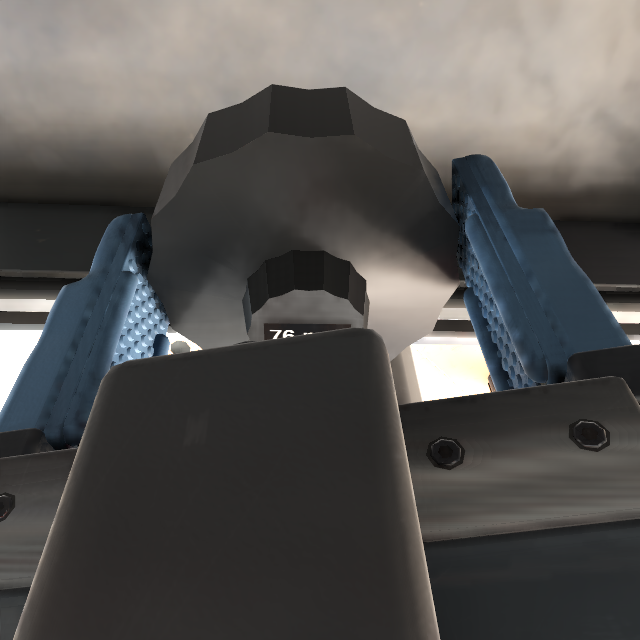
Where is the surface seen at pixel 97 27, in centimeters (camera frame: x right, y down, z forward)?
(-8.7, -11.5, 21.1)

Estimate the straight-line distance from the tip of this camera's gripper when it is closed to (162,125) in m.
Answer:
0.121

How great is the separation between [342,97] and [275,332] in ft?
0.193

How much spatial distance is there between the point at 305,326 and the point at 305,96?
0.056 meters

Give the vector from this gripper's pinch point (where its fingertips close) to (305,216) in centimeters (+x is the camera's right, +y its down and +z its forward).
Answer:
(0.2, 0.3, -3.5)

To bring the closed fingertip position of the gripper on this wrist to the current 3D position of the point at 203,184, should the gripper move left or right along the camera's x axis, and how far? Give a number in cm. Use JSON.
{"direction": "left", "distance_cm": 2.1}

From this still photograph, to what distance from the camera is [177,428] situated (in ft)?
0.166

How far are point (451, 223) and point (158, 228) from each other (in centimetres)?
7.0

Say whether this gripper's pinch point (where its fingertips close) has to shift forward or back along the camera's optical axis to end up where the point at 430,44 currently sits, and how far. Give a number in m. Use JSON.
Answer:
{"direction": "forward", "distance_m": 0.064}

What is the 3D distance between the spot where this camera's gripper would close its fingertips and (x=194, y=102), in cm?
11.3

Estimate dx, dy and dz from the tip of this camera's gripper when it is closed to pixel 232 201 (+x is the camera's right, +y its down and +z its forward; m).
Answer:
(-0.015, 0.000, -0.035)

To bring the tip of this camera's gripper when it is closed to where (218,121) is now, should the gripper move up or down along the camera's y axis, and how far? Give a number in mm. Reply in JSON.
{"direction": "up", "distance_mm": 22}

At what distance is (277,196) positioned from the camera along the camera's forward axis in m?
0.119

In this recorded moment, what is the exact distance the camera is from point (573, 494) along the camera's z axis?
0.203ft

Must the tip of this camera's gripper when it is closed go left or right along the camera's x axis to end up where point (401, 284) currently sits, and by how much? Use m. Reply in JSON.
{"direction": "right", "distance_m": 0.025}

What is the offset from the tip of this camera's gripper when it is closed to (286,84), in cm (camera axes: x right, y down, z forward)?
(-0.9, -7.3, 7.2)

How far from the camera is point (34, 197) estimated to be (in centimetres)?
26.0

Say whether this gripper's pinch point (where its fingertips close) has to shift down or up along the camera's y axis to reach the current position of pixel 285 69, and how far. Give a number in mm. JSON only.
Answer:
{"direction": "up", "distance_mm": 78}

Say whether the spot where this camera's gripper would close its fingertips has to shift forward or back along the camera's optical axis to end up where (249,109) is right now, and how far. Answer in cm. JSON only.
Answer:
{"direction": "back", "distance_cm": 2.6}

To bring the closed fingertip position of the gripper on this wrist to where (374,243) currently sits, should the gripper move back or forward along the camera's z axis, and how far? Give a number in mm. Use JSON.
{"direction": "back", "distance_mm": 29}
